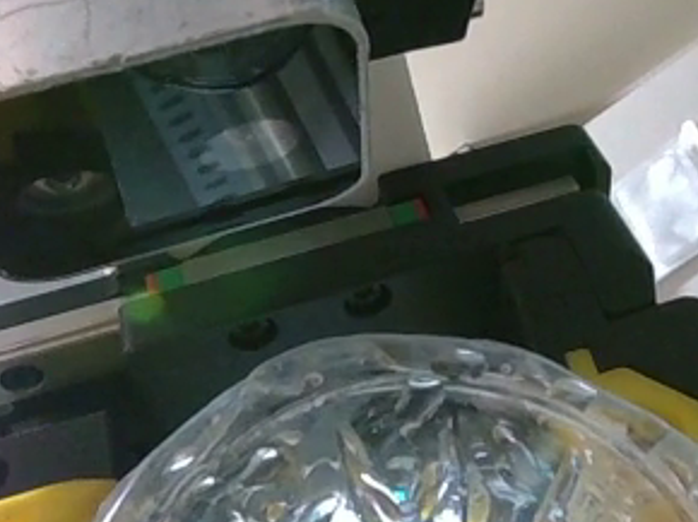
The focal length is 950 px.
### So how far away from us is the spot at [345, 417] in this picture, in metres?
0.08 metres, roughly.

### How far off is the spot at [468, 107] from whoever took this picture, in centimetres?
Looks like 72 centimetres.

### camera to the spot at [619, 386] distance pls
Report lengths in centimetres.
I'd say 11 centimetres.

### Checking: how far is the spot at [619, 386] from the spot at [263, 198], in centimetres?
Looks like 5 centimetres.

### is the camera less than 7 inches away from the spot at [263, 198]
yes

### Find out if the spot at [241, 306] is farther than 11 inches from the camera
no

